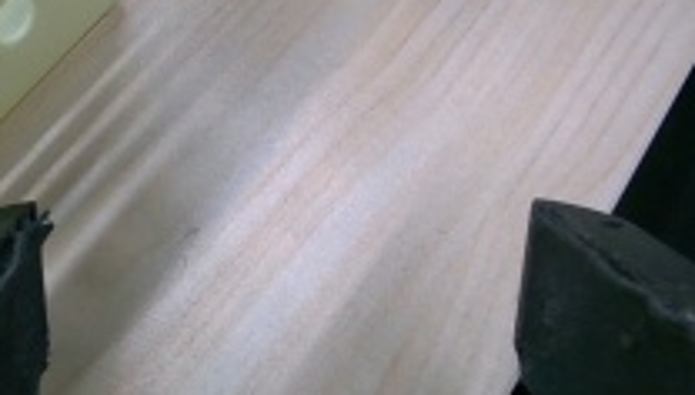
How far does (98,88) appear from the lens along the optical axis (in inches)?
5.34

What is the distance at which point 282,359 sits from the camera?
0.392 ft

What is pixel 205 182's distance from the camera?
0.131 m

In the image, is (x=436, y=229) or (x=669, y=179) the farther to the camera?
(x=669, y=179)

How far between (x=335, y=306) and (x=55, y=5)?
0.237 feet

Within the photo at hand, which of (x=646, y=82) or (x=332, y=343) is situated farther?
(x=646, y=82)

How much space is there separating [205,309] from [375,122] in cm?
4.9

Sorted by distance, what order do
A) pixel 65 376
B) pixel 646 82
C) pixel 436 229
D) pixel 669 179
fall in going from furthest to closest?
pixel 669 179
pixel 646 82
pixel 436 229
pixel 65 376

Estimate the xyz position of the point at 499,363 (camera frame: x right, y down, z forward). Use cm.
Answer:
(2.4, 2.7, 12.5)

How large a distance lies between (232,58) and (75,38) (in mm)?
31

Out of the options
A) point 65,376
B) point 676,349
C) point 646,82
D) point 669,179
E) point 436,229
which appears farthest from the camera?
point 669,179

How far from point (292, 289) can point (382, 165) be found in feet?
0.098

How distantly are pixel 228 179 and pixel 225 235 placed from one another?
1.1cm

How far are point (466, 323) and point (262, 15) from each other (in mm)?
73

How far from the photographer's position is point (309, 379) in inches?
4.68

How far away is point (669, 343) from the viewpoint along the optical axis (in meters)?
0.071

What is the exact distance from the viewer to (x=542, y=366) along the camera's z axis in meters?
0.092

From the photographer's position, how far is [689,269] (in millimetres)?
80

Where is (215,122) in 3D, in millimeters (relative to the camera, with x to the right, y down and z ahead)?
(-25, -14, 137)

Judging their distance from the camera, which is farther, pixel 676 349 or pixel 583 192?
pixel 583 192

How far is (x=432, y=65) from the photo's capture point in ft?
0.491

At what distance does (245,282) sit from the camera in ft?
0.407

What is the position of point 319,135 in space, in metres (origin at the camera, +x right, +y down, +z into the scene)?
(-0.006, -0.012, 0.139)
